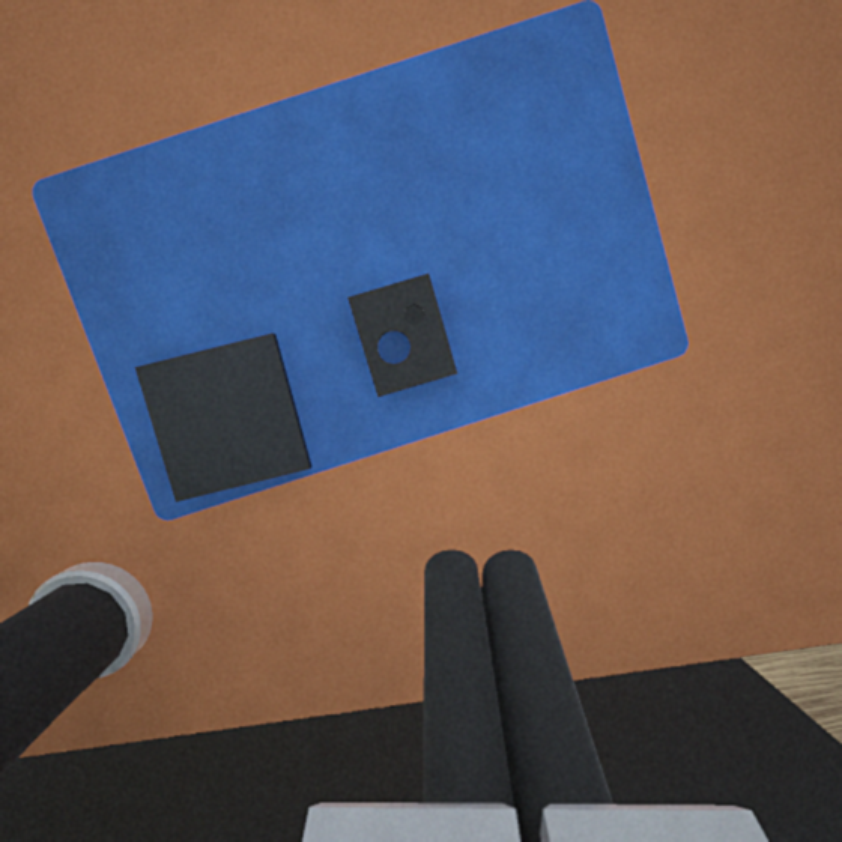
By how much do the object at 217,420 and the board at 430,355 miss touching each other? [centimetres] 6.3
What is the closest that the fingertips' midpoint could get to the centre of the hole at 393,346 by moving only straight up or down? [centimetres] 6.8
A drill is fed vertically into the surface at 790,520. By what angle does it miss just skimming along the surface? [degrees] 90
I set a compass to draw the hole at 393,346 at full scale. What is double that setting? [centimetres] 2.6
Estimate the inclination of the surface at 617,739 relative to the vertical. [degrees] 0
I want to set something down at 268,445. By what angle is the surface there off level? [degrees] 0
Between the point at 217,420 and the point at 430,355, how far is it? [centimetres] 17.4
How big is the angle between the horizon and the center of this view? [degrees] 84
